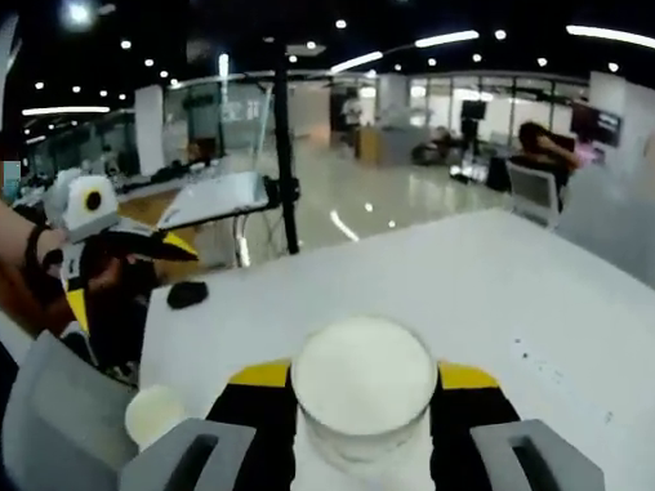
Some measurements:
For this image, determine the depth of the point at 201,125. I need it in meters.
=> 5.306 m.
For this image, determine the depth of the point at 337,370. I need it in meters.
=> 0.087 m.
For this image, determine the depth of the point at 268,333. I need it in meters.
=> 0.438 m.
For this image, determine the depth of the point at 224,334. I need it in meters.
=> 0.434 m.
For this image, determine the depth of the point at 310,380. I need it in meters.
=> 0.086 m.
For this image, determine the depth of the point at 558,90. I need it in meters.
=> 3.271 m.
